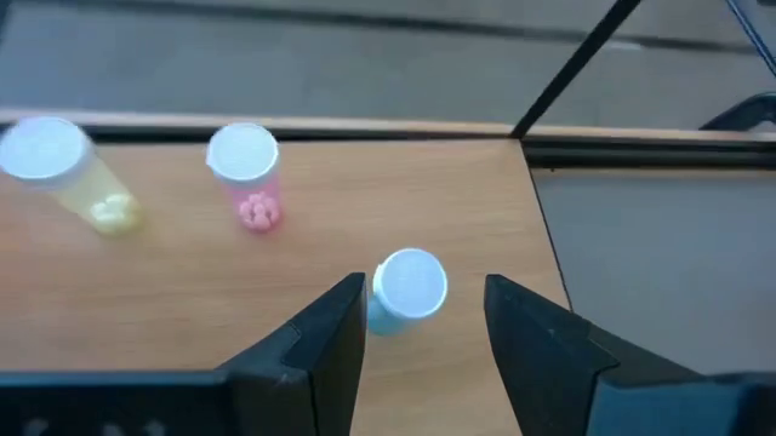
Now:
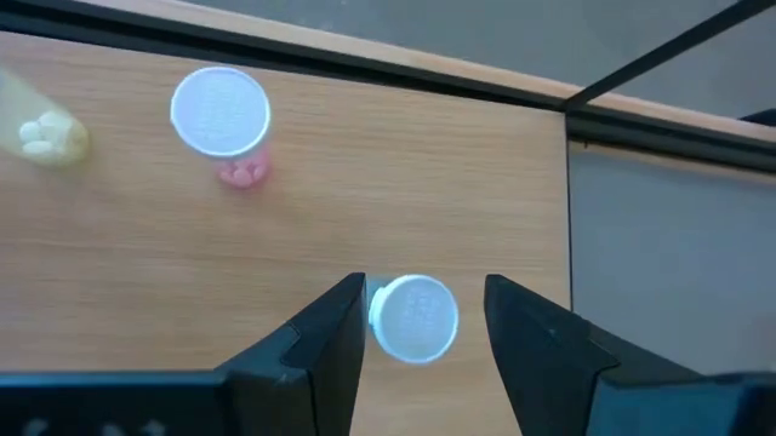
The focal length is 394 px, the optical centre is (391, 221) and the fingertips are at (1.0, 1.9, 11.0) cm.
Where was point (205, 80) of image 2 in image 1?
[232, 132]
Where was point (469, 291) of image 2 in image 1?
[469, 293]
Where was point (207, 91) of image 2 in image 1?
[234, 139]
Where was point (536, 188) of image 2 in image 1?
[507, 200]
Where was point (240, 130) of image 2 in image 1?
[257, 161]
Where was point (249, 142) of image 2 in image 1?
[262, 169]
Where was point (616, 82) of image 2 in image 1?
[542, 109]
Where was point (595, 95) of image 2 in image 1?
[533, 121]
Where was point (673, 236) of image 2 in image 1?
[653, 235]
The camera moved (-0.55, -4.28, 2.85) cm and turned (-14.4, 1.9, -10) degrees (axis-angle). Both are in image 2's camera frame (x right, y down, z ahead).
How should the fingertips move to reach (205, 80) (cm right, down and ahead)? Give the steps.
Same point in image 1: (232, 132)
Lens distortion: small
Without the rotation = (232, 132) rotated by (14.4, -1.9, 10) degrees = (228, -15)
Shift in y = -15 - 80 = -95 px
Pixels from centre = -15 - 221 = -236 px
Depth = (focal length * move down - pixels from centre * move ahead) / shift = (394 * (-4.28) - (-236) * 2.85) / (-95) = (-1686.32 - (-672.6)) / (-95) = -1013.72 / (-95) = 10.7 cm
Right of the camera = (x - centre x) * depth / focal length = (205 - 391) * 10.7 / 394 = -5.1 cm
Down from the camera = (y - centre y) * depth / focal length = (80 - 221) * 10.7 / 394 = -3.8 cm
Offset = (right, down, depth) - fingertips = (-5.1, -3.8, 10.7) - (1.0, 1.9, 11.0) = (-6.1, -5.7, -0.3) cm
Is that point where the fingertips would close? no
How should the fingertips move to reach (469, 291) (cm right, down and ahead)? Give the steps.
Same point in image 1: (469, 293)
Lens distortion: small
Without the rotation = (469, 293) rotated by (14.4, -1.9, 10) degrees = (449, 205)
Shift in y = 205 - 291 = -86 px
Pixels from centre = 205 - 221 = -16 px
Depth = (focal length * move down - pixels from centre * move ahead) / shift = (394 * (-4.28) - (-16) * 2.85) / (-86) = (-1686.32 - (-45.6)) / (-86) = -1640.72 / (-86) = 19.1 cm
Right of the camera = (x - centre x) * depth / focal length = (469 - 391) * 19.1 / 394 = 3.8 cm
Down from the camera = (y - centre y) * depth / focal length = (291 - 221) * 19.1 / 394 = 3.4 cm
Offset = (right, down, depth) - fingertips = (3.8, 3.4, 19.1) - (1.0, 1.9, 11.0) = (2.8, 1.5, 8.1) cm
Is that point where the fingertips would close? no
